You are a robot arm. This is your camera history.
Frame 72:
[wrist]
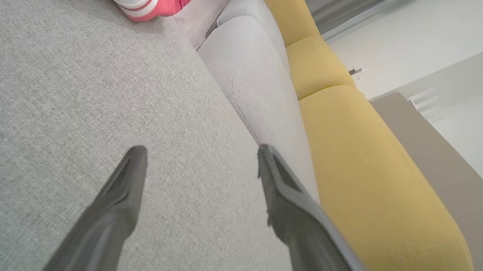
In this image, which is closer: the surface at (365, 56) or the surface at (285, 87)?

surface at (285, 87)

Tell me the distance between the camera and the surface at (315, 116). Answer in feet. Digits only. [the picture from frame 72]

5.0

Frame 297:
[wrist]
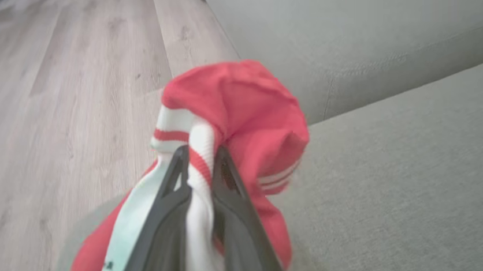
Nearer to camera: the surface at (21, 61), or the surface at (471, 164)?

surface at (471, 164)

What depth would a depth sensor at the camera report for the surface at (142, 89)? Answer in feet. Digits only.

3.7

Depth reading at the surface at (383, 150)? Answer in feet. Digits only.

1.2

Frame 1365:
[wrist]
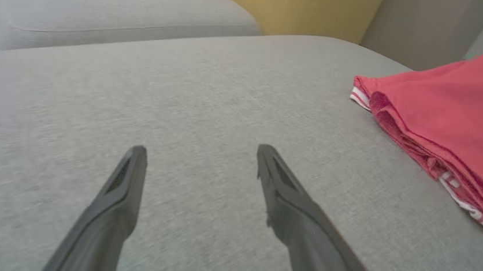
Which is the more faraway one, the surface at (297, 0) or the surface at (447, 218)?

surface at (297, 0)

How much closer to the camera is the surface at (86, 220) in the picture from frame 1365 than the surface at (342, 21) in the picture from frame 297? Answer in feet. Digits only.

1.6

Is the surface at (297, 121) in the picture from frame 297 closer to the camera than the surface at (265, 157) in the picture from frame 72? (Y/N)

N

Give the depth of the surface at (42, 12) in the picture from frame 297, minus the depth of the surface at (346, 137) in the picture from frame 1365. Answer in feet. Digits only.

5.9

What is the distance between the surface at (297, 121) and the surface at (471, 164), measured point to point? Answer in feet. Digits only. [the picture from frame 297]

1.0

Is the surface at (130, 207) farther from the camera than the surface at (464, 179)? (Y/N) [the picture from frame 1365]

N

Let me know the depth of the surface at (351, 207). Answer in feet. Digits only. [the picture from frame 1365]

0.7

